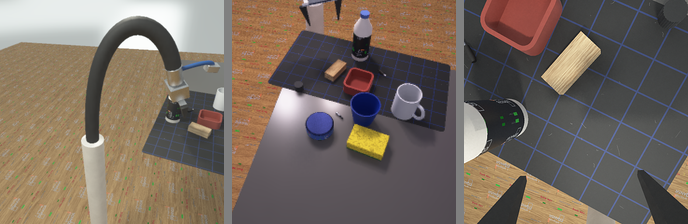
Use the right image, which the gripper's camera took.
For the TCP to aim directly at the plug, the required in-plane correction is 0.17 metres to the left and 0.08 metres up.
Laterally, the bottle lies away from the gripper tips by 0.10 metres to the left.
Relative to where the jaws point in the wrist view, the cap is 0.13 metres up.
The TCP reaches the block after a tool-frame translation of 0.01 metres to the left, 0.07 metres up and 0.14 metres forward.
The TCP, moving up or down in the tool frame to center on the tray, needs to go 0.12 metres up.
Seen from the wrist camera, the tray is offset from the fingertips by 0.09 metres to the left.
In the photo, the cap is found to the right of the gripper.
